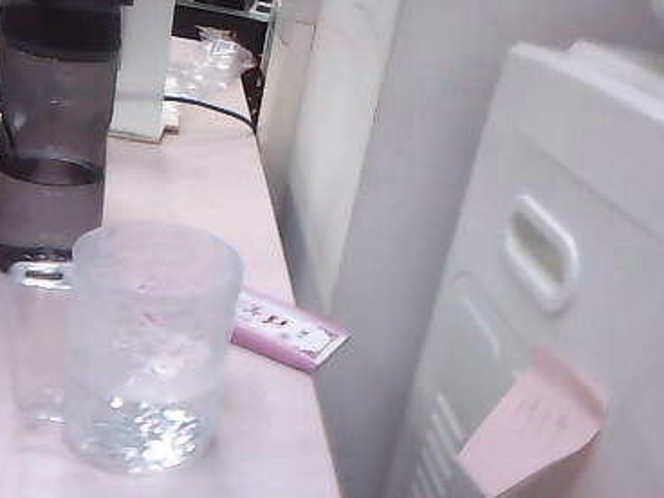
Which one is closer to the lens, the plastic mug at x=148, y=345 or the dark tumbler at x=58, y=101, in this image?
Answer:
the plastic mug
